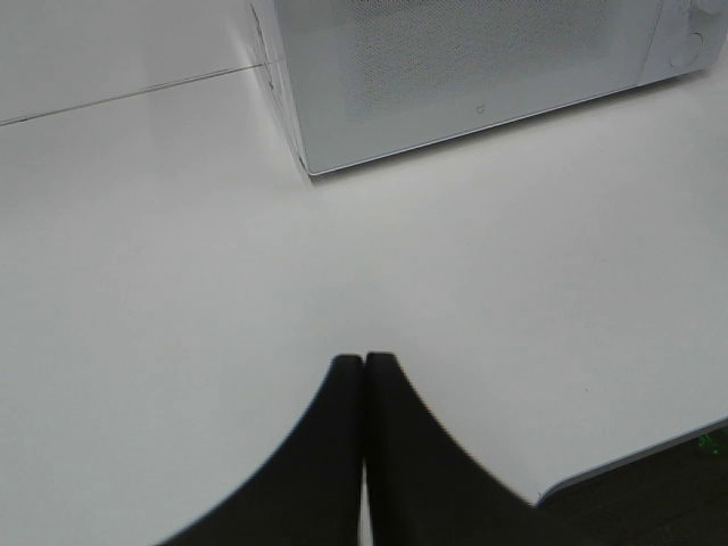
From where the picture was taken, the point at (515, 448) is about 0.350 metres away.
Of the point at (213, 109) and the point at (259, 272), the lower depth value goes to the point at (259, 272).
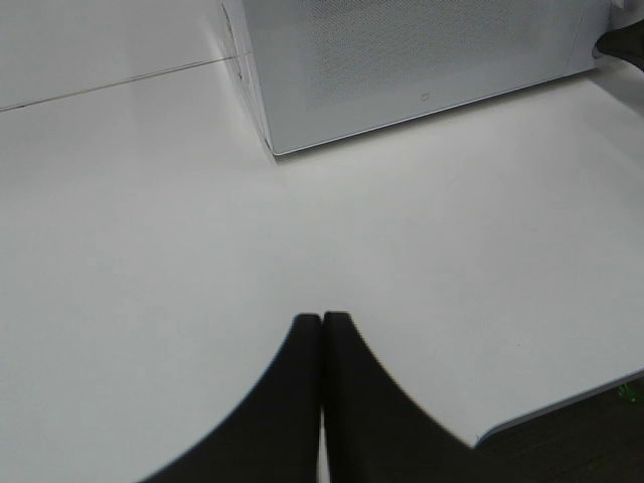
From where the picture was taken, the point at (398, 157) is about 0.518 metres away.
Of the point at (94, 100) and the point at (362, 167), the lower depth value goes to the point at (362, 167).
